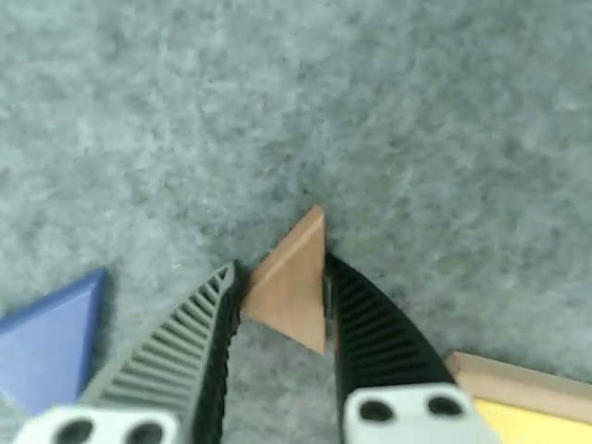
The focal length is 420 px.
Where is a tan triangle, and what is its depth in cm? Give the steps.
Location: (293, 295)
Endpoints: (249, 280), (323, 280)
Size in the image = 323 − 249 = 74 px
Real size ≈ 1.9 cm
Distance = focal length × real size / size in the image = 420 × 1.9 / 74 = 10.8 cm
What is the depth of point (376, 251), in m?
0.112
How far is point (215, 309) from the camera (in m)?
0.099
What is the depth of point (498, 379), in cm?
12.6
